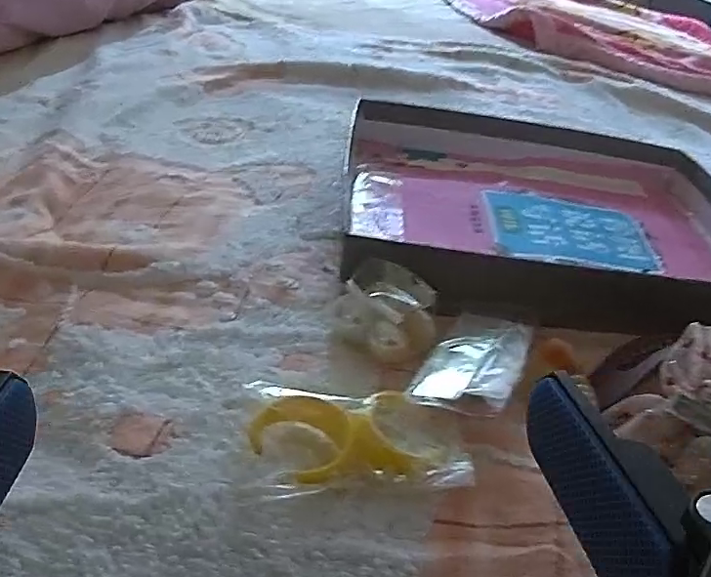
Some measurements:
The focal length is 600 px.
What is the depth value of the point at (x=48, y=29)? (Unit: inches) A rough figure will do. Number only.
26
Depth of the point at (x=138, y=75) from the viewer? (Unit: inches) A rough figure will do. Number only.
23
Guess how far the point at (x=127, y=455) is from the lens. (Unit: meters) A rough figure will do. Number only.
0.20
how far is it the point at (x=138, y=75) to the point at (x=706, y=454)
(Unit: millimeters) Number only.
608
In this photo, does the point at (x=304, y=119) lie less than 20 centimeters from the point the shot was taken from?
no
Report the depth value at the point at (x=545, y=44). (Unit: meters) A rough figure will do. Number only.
0.83
